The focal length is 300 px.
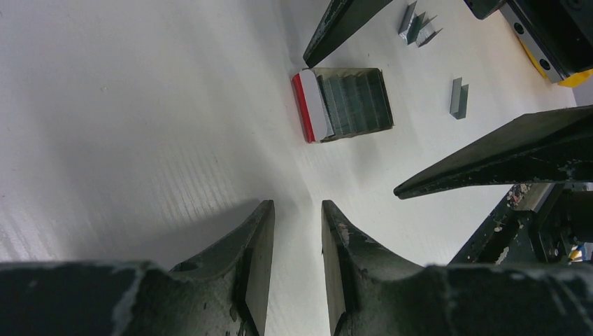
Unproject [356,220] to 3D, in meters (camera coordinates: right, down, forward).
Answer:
(0.034, 0.032, 0.187)

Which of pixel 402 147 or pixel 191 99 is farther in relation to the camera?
pixel 402 147

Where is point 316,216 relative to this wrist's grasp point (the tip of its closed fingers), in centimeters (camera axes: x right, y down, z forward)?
(1.0, 0.8, 2.1)

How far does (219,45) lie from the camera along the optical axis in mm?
148

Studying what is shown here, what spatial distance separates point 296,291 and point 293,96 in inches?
4.16

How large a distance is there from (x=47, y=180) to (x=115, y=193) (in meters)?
0.021

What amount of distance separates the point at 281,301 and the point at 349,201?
2.75 inches

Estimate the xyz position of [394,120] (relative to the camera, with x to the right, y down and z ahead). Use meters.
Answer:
(0.067, -0.035, 0.219)

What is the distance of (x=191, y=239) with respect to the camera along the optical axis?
0.428 feet

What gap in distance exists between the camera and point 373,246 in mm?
89

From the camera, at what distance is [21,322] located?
3.0cm

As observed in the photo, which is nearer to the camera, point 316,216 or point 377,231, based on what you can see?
point 316,216

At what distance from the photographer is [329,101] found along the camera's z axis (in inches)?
6.91

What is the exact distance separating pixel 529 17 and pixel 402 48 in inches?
4.42

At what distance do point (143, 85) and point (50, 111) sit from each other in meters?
0.034

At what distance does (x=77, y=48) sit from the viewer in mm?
114

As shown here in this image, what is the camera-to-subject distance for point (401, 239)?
0.209 metres

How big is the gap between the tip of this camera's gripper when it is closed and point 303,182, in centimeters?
2.1

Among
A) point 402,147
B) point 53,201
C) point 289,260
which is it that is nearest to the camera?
point 53,201

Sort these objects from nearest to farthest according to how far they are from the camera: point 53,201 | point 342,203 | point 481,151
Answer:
1. point 53,201
2. point 481,151
3. point 342,203

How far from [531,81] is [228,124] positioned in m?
0.430

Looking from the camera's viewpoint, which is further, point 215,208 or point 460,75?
point 460,75

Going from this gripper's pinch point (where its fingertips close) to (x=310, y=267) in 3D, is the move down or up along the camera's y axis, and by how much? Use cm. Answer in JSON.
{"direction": "down", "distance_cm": 3.5}

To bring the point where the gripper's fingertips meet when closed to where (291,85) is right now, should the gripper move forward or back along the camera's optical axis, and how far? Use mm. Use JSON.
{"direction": "forward", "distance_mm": 22}

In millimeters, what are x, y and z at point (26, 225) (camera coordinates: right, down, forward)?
(-92, 19, 100)

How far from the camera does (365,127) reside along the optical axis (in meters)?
0.190

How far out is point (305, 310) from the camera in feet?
0.521
